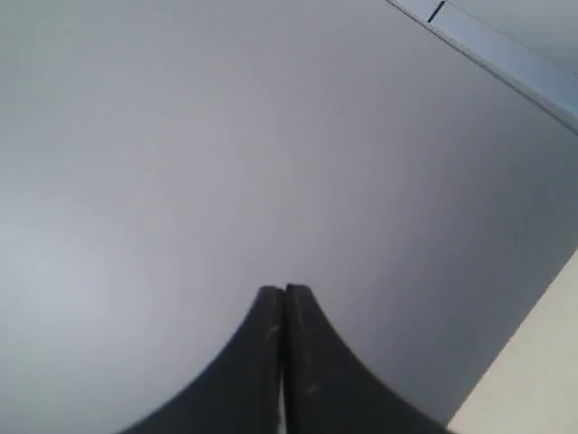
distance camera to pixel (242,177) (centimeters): 93.7
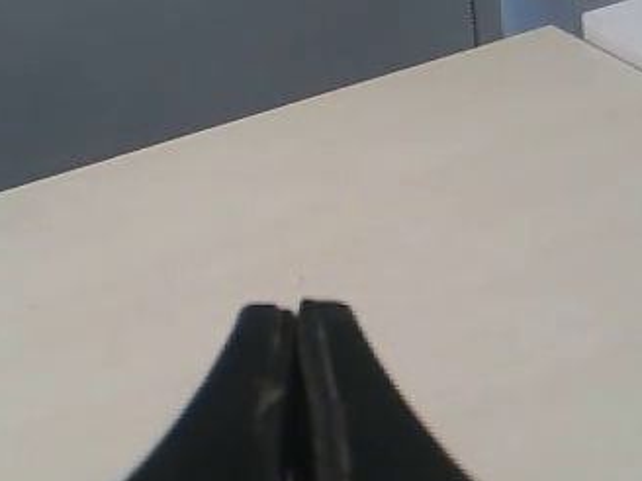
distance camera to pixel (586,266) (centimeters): 46.7
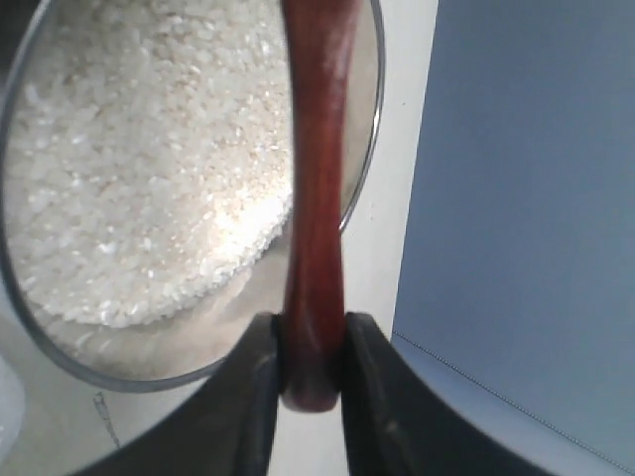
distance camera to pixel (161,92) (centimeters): 14.2
